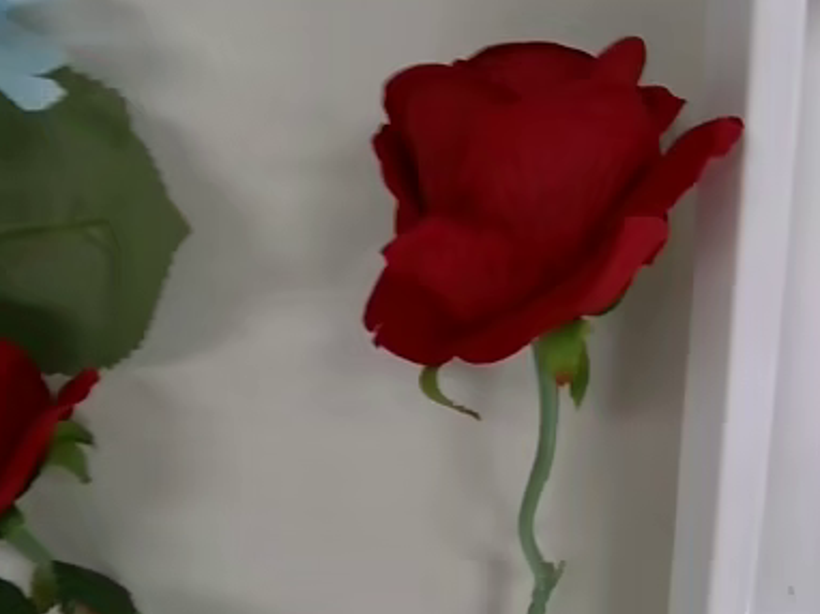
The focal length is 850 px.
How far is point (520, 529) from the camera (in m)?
0.26
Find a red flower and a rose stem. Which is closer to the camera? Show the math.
Red flower: pixel (514, 196), depth ~ 16.9 cm
Rose stem: pixel (546, 578), depth ~ 26.4 cm
Depths: 16.9 < 26.4
Closer to the camera: red flower
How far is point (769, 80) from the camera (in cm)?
18.5
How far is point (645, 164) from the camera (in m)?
0.18
